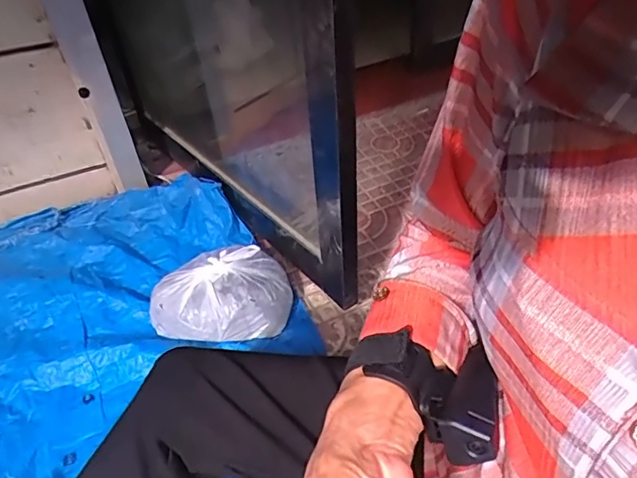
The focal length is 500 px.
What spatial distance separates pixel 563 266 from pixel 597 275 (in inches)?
0.54

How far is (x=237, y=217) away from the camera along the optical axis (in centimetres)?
117.7

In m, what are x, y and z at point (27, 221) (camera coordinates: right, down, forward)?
(-0.737, -0.044, 1.256)

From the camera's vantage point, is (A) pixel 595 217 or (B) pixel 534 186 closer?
(A) pixel 595 217

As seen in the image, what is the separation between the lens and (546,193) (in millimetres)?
209

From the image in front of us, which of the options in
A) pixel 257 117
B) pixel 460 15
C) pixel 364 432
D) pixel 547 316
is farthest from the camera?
pixel 460 15

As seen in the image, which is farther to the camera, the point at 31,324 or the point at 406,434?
the point at 31,324

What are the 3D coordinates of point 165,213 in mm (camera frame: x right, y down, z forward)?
(-386, -63, 1251)

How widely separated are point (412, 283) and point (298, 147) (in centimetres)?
123.2

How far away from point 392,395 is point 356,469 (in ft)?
0.191

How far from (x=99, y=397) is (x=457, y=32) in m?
1.926

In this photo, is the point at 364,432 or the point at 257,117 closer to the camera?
the point at 364,432

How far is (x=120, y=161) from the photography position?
1.391 metres

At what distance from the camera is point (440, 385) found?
1.036 feet

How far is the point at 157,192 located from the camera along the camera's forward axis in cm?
127.7

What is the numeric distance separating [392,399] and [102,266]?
3.308ft

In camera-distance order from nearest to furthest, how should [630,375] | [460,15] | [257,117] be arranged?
[630,375], [257,117], [460,15]

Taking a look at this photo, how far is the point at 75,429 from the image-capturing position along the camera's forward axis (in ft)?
2.788

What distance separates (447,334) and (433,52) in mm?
1890

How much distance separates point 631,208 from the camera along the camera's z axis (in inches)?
7.12

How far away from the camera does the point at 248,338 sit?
3.113ft

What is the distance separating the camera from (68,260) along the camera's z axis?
3.770 feet

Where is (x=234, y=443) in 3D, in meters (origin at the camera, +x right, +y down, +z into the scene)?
(-0.085, 0.209, 0.505)
